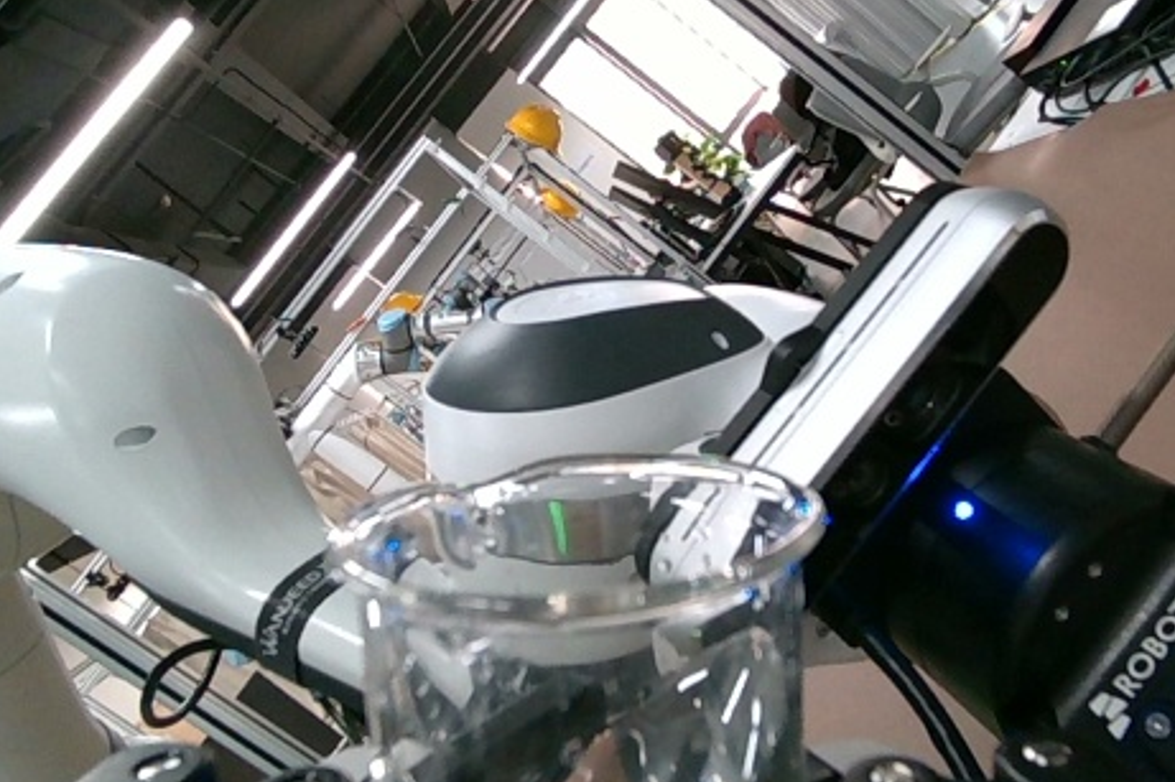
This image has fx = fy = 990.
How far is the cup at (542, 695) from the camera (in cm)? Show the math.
Actual size ≈ 4.4 cm
Endpoints: (368, 695), (799, 695)
Size in pixels = 799 - 368 = 431 px
Distance = focal length * actual size / size in pixels = 990 * 4.4 / 431 = 10.1 cm
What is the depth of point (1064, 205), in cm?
95.3
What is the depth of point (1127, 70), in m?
1.026
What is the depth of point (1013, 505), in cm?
23.8
